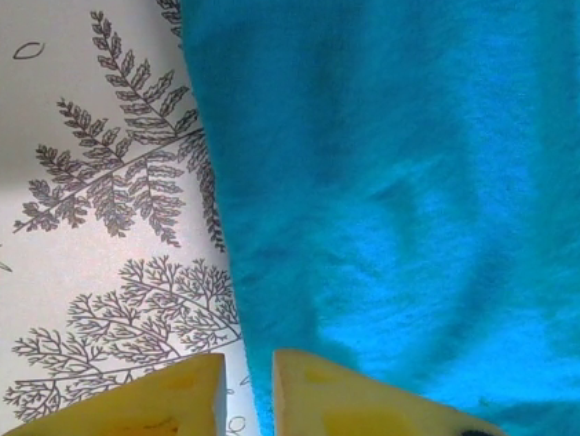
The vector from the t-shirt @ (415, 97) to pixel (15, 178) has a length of 10 cm.
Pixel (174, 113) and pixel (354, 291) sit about 7 cm from each other.
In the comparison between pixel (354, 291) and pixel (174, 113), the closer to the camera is pixel (174, 113).
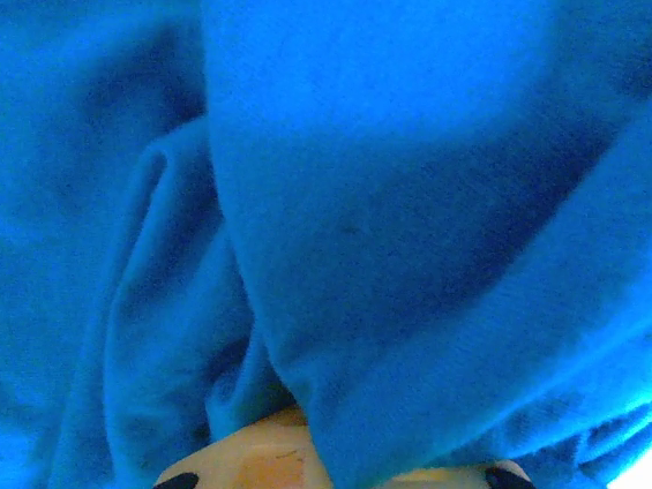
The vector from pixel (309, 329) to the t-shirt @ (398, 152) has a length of 3 cm.
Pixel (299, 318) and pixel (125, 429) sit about 5 cm from each other.
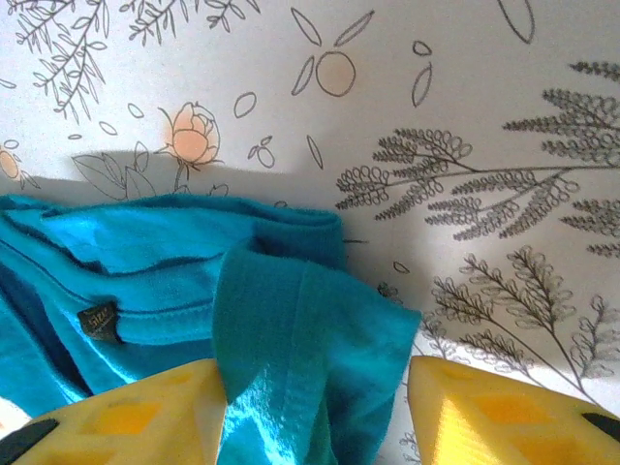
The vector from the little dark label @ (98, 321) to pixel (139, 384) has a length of 7 cm.
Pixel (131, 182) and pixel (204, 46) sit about 6 cm from each other.
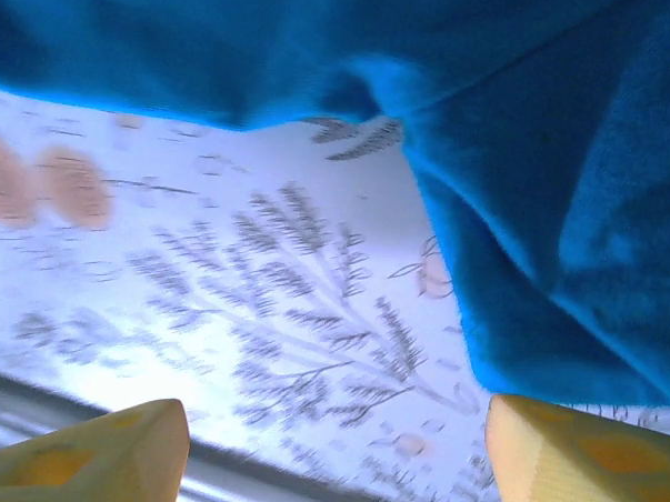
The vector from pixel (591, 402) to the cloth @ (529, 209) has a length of 5 cm.
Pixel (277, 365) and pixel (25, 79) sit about 11 cm from each other.
